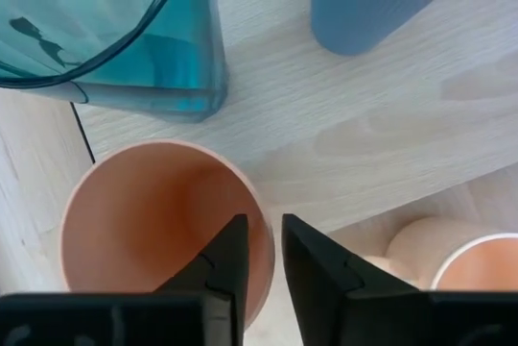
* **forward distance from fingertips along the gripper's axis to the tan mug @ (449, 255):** 5.2 centimeters.
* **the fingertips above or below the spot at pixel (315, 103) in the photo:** Below.
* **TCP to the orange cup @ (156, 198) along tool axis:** 5.2 centimeters.
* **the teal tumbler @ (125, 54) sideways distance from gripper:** Left 4.0 centimeters.
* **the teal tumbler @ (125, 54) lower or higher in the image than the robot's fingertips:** Higher.
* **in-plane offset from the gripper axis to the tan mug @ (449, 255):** Right 10.9 centimeters; down 4.5 centimeters.
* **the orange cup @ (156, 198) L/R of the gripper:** Left.
